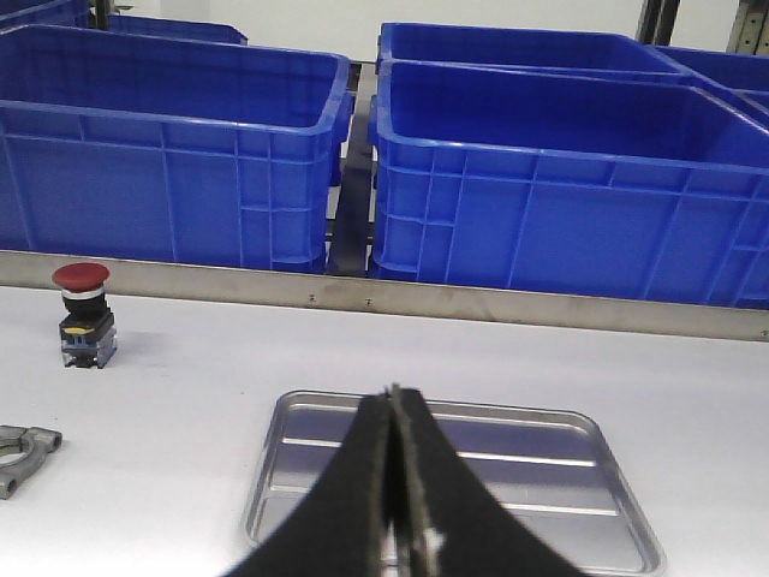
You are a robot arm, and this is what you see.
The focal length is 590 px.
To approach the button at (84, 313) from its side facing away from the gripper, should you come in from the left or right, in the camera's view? Left
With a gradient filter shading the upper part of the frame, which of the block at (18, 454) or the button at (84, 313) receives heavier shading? The button
